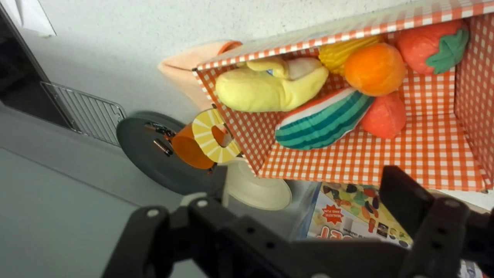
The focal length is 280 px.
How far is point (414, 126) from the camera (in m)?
0.333
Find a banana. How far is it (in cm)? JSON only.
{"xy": [266, 86], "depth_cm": 29.9}
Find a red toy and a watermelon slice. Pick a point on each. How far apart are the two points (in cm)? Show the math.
Red toy: at (384, 116), depth ≈ 31.2 cm
Watermelon slice: at (324, 119), depth ≈ 30.5 cm
Gap in the image plane ≈ 6.8 cm
Depth gap = 31.2 − 30.5 = 0.7 cm
Distance = √(gap in the image plane² + depth gap²) = √(6.8² + 0.7²) = 6.8 cm
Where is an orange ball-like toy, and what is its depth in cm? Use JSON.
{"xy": [374, 69], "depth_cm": 25.7}
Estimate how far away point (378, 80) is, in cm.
26.1
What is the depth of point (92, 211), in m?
0.681
